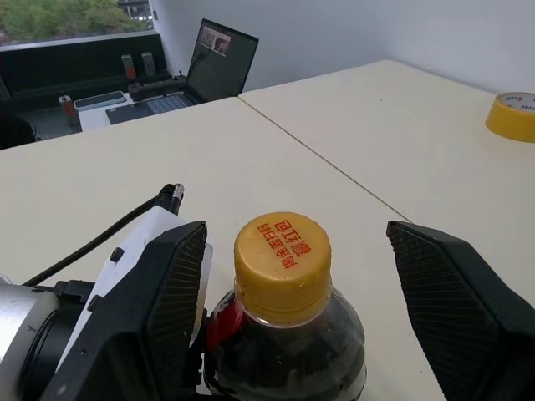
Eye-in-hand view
If the camera faces along -z, as in OpenGL, which would have the larger z coordinate, the yellow cap at (282, 248) or the laptop? Answer: The yellow cap.
With view-space z negative in front of the camera, would the laptop or the bottle at (285, 334) have a z of smaller magnitude? Answer the laptop or the bottle at (285, 334). Answer: The bottle.
